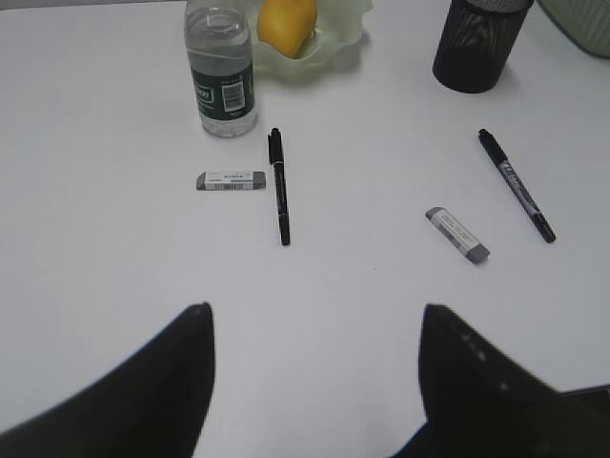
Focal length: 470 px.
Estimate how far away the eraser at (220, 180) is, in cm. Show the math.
Actual size: about 6.5 cm
Opposite edges: (196, 180), (265, 180)
Size in the image = 265 - 196 = 69 px
Depth = focal length * actual size / size in the image = 470 * 6.5 / 69 = 44.3 cm
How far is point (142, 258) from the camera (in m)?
0.400
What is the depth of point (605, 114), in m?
0.531
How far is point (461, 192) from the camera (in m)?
0.455
